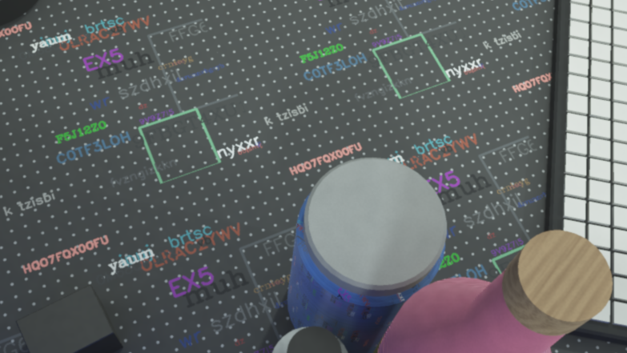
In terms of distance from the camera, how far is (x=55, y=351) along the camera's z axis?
1.535 feet

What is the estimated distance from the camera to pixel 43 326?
18.67 inches

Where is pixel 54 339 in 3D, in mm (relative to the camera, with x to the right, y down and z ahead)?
(-161, 102, 471)

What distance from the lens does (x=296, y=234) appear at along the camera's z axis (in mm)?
414

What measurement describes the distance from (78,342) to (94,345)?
10 millimetres

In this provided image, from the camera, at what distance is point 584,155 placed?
58.8 centimetres

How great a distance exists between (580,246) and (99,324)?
0.333 m

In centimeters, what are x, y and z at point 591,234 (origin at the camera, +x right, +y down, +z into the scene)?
(20.7, 4.3, 55.5)

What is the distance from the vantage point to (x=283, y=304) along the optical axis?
532mm

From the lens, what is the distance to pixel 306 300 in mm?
446

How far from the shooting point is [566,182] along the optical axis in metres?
0.573

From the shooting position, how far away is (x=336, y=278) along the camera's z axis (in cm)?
38.8

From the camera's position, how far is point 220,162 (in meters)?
0.578

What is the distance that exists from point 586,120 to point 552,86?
0.045 meters

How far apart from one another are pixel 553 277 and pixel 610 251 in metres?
0.353

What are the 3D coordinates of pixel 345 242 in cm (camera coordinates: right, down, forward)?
(1.7, 3.4, 39.3)
